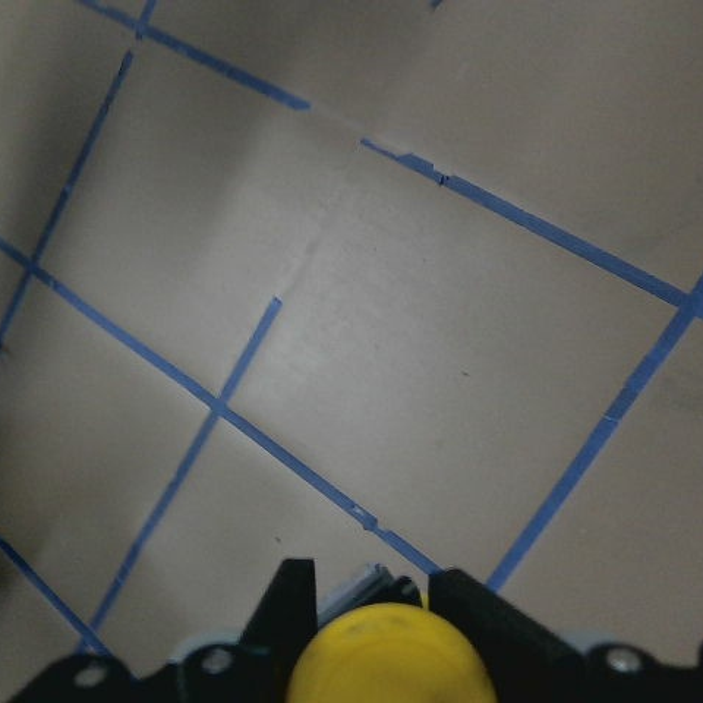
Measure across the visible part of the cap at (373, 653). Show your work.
Actual size ≈ 3.4 cm
Opposite edges: (302, 653), (478, 653)
Size in pixels = 478 - 302 = 176 px
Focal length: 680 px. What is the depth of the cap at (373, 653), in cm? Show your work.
Depth = focal length · actual size / size in pixels = 680 · 3.4 / 176 = 13.1 cm
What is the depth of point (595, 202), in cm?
43.7
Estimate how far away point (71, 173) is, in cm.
61.8
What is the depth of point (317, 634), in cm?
13.9
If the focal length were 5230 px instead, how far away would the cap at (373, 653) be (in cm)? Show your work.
Depth = focal length · actual size / size in pixels = 5230 · 3.4 / 176 = 101.0 cm
